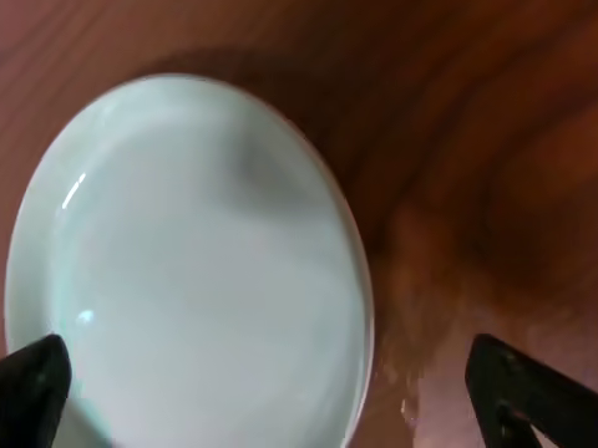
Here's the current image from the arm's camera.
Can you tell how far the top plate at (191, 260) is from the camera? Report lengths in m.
~0.17 metres
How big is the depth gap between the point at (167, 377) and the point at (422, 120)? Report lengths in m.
~0.04 metres
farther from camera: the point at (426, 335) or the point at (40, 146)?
the point at (40, 146)
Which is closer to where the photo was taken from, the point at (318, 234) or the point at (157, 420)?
the point at (318, 234)
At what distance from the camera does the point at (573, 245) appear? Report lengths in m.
~0.12 metres
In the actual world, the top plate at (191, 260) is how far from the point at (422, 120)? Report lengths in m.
~0.11 metres
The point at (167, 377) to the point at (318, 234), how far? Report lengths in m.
~0.10 metres
